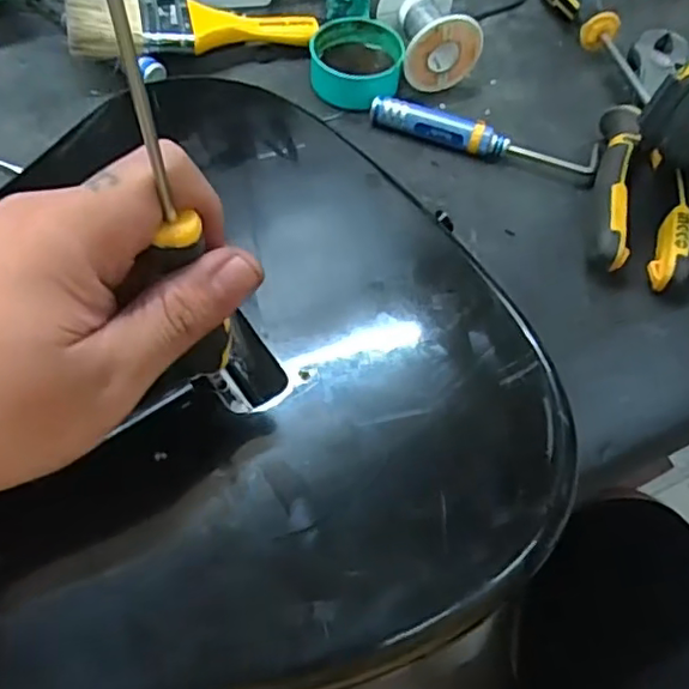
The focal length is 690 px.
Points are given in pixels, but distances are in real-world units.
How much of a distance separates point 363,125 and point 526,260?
0.471 ft

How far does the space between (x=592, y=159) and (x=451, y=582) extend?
11.96 inches

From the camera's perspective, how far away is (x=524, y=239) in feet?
1.34

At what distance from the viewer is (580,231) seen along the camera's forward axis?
0.41 metres

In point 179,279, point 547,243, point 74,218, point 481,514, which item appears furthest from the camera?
point 547,243

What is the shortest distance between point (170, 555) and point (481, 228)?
26.1 centimetres

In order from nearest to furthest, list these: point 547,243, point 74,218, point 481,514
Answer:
point 74,218
point 481,514
point 547,243

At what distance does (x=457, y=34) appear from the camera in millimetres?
445

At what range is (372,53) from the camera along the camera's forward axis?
466mm

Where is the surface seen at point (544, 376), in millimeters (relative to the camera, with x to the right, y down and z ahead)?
(83, 14, 288)

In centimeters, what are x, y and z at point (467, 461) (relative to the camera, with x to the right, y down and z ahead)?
(4.8, 4.5, 26.6)

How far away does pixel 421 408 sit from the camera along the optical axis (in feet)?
0.91

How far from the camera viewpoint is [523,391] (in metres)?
0.28

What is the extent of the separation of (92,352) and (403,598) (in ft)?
0.43

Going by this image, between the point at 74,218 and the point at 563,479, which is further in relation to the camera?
the point at 563,479

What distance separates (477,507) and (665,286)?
19.9cm

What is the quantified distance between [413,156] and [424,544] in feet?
0.88

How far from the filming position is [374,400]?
10.91 inches

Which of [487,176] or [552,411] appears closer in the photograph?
[552,411]

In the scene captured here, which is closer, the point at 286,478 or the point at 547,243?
the point at 286,478

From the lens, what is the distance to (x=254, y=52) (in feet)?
1.56

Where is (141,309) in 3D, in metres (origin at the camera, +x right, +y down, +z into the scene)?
(-0.065, -0.011, 0.221)

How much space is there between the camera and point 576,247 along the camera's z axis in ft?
1.33
